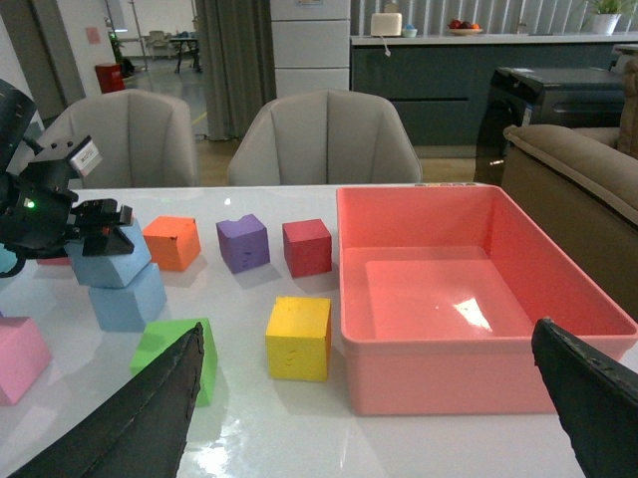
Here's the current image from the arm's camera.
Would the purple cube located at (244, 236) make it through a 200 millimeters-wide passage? Yes.
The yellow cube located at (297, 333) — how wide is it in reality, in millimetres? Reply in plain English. 63 millimeters or so.
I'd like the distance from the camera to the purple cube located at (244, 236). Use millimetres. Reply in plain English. Somewhere near 569 millimeters.
